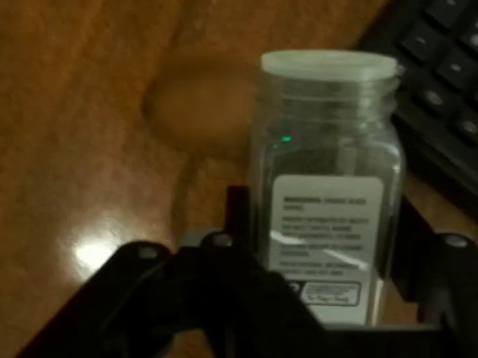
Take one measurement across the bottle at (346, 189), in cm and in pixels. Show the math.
Physical size ≈ 4.2 cm
Edges: (250, 189), (401, 189)
Apparent size = 401 − 250 = 151 px
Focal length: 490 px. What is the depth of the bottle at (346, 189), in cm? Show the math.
Depth = focal length × physical size / apparent size = 490 × 4.2 / 151 = 13.6 cm
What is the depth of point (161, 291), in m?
0.11
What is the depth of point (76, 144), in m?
0.23
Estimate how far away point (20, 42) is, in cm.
23.6
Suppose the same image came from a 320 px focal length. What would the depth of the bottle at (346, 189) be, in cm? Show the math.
Depth = focal length × physical size / apparent size = 320 × 4.2 / 151 = 8.9 cm
